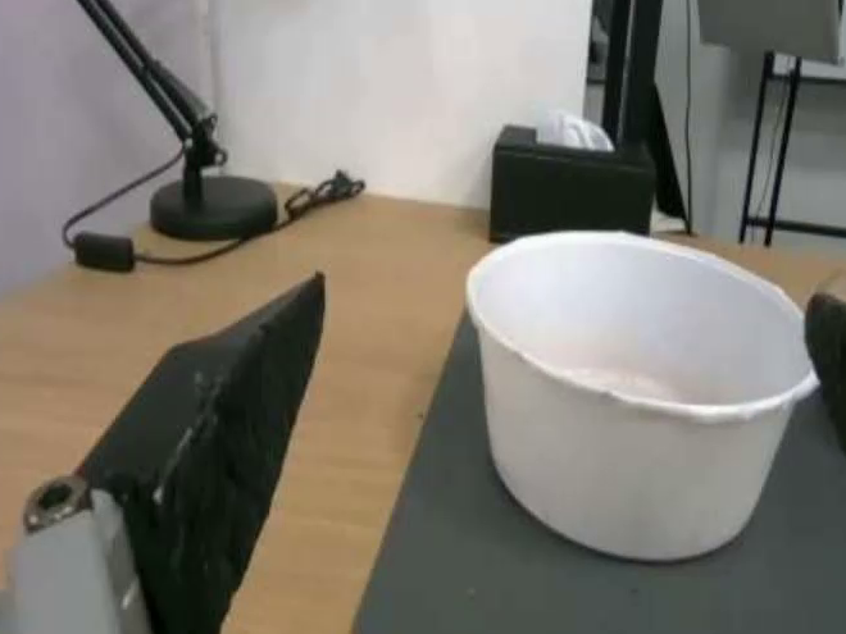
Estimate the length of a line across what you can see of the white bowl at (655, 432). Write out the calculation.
True span ≈ 21.1 cm
Edges: (624, 234), (676, 558)
Span in the image = sqrt((676 - 624)^2 + (558 - 234)^2) = 328 px
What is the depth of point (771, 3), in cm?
172.5
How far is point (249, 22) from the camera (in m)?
0.831
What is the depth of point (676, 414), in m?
0.305
